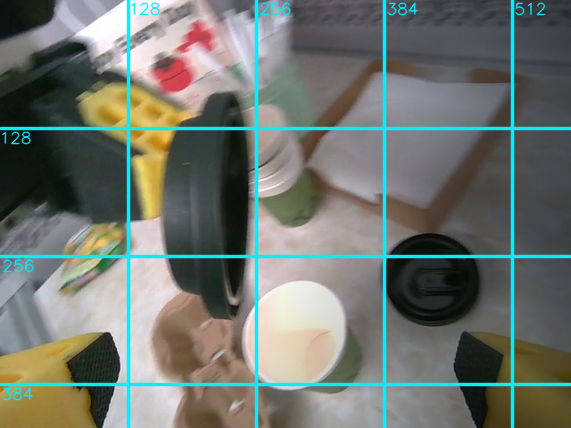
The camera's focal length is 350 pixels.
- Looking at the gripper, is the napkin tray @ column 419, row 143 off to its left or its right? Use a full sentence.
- To bring the tool in line with the napkin tray @ column 419, row 143, nudge it right.
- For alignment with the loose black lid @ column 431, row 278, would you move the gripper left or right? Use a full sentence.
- From the hand's current position, the loose black lid @ column 431, row 278 is to the right.
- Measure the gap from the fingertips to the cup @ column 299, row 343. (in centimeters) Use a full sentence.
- The cup @ column 299, row 343 sits 28.0 centimeters from the gripper's fingertips.
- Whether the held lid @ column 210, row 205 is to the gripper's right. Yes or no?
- no
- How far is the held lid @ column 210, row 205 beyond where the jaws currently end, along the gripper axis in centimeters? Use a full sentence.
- Along the gripper's pointing direction, the held lid @ column 210, row 205 lies ahead of the fingertips by 2.6 centimeters.
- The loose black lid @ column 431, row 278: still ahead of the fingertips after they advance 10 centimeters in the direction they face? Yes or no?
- yes
